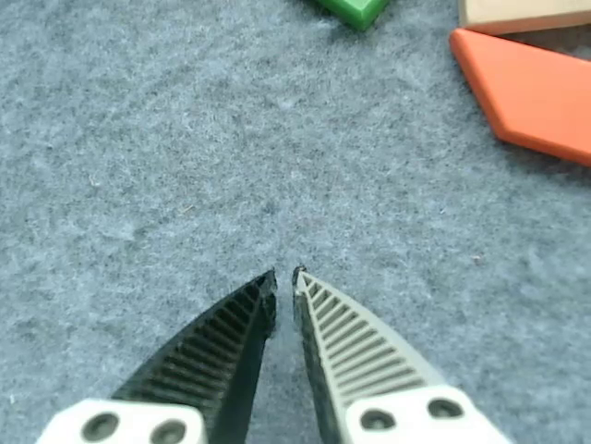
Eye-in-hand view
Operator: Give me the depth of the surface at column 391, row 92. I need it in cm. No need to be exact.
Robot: 13
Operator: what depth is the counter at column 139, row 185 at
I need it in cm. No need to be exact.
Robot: 14
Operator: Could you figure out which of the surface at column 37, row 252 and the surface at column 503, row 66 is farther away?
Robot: surface at column 37, row 252
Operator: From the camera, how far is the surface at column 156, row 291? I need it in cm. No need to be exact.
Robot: 14
